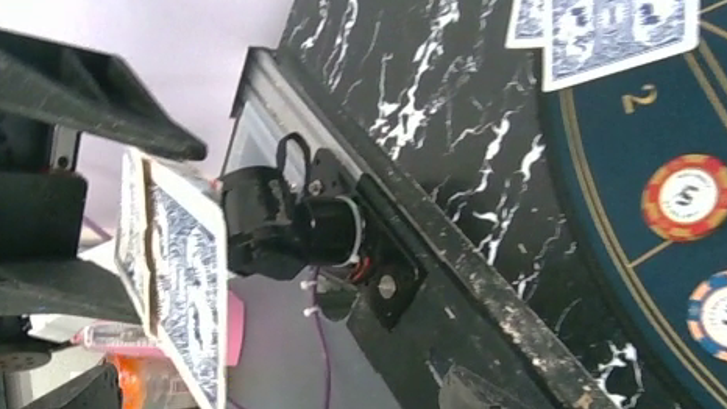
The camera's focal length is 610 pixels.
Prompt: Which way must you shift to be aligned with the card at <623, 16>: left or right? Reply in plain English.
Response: Looks like right.

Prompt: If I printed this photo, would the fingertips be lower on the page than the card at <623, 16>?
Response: Yes.

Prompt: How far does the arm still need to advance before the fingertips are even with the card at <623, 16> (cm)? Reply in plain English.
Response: That'd be 25.1 centimetres.

